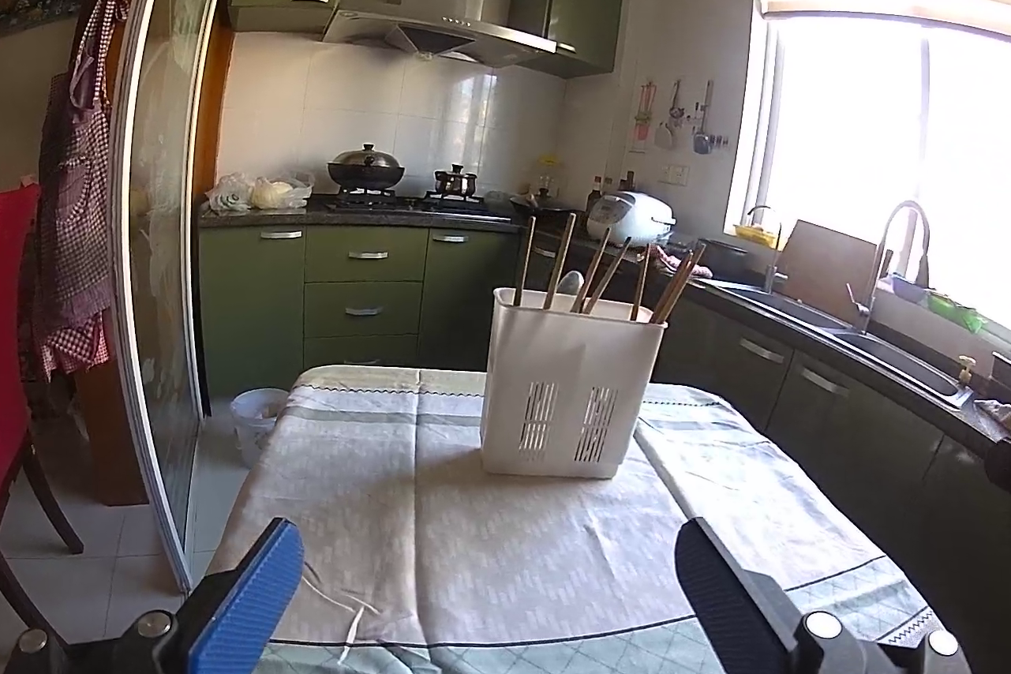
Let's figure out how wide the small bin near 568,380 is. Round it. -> About 14 cm across.
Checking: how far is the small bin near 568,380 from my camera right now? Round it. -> Estimated at 40 cm.
